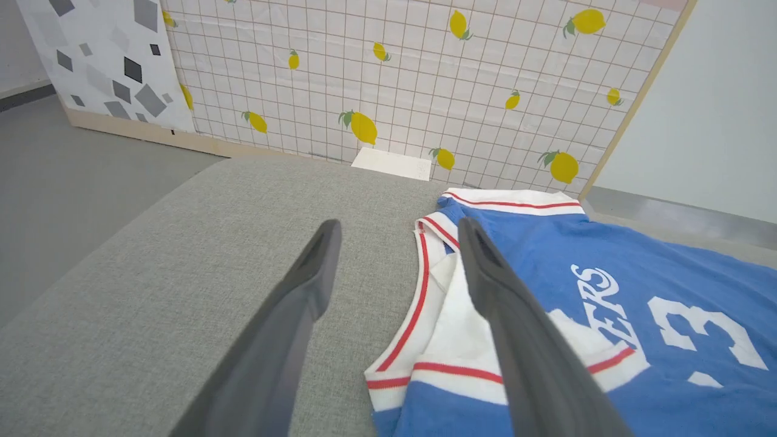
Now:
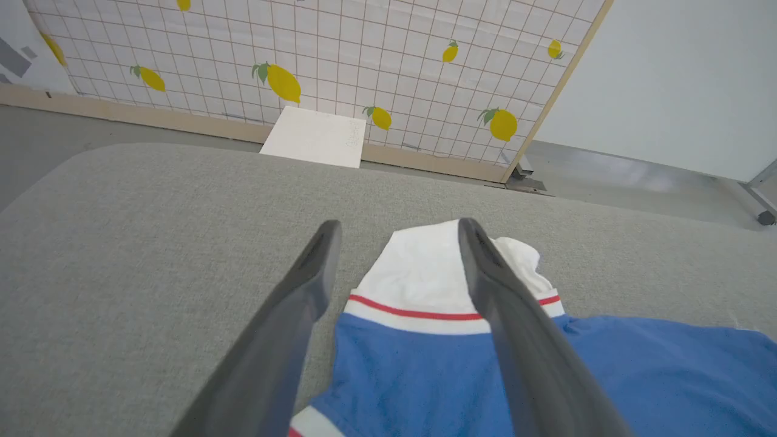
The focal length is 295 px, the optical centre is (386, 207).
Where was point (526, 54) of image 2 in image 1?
[585, 101]
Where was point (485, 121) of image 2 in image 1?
[546, 163]
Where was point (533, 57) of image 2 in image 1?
[592, 104]
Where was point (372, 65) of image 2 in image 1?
[441, 112]
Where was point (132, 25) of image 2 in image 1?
[251, 80]
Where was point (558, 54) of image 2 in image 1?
[617, 101]
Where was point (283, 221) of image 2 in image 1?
[390, 207]
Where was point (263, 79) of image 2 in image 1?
[347, 124]
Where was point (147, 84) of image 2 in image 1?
[253, 126]
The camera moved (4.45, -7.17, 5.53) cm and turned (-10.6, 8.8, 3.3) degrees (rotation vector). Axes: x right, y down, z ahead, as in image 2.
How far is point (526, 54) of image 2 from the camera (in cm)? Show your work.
Match in image 1: (585, 101)
Lens distortion: small
Without the rotation = (585, 101) rotated by (10.6, -8.8, -3.3) degrees = (531, 37)
Parallax in y = 37 - 54 = -17 px
Pixels from centre = 37 - 207 = -170 px
Depth = (focal length * move down - pixels from centre * move ahead) / parallax = (295 * (-7.17) - (-170) * 5.53) / (-17) = (-2115.15 - (-940.1)) / (-17) = -1175.05 / (-17) = 69.1 cm
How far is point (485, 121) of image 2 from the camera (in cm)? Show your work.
Match in image 1: (546, 163)
Lens distortion: small
Without the rotation = (546, 163) rotated by (10.6, -8.8, -3.3) degrees = (493, 102)
Parallax in y = 102 - 121 = -19 px
Pixels from centre = 102 - 207 = -105 px
Depth = (focal length * move down - pixels from centre * move ahead) / parallax = (295 * (-7.17) - (-105) * 5.53) / (-19) = (-2115.15 - (-580.65)) / (-19) = -1534.5 / (-19) = 80.8 cm
